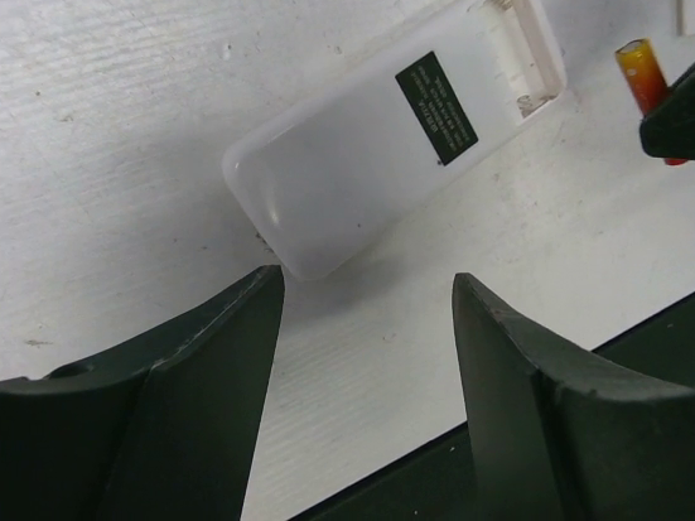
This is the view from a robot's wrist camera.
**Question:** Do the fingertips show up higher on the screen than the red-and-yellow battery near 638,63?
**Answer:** No.

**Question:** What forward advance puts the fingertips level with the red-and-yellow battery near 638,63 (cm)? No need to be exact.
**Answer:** The red-and-yellow battery near 638,63 is 5 cm ahead.

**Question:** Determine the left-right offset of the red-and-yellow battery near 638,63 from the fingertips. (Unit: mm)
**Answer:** 82 mm right, roughly.

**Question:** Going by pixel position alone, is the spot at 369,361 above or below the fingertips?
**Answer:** In the photo, the spot at 369,361 is below the fingertips.

